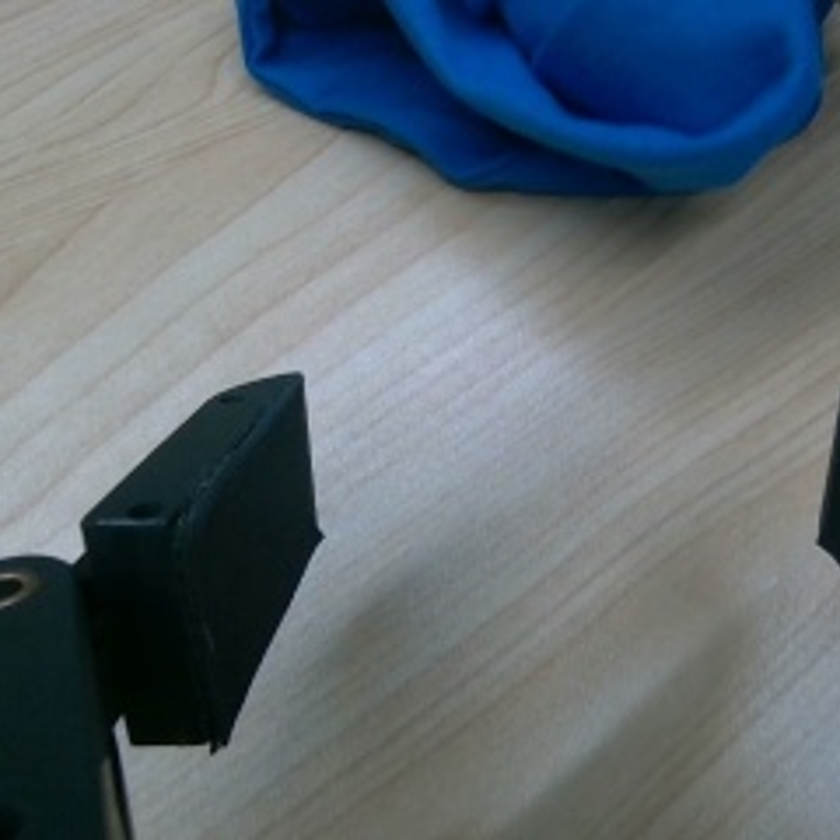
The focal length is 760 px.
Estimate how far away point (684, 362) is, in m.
0.14
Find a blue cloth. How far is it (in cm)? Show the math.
Location: (568, 96)
Edges: (285, 98), (817, 98)
Span in pixels = 817 − 285 = 532 px
Real span ≈ 10.8 cm
Distance = focal length × real span / span in pixels = 760 × 10.8 / 532 = 15.4 cm
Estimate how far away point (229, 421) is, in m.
0.08
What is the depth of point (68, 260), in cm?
14.5
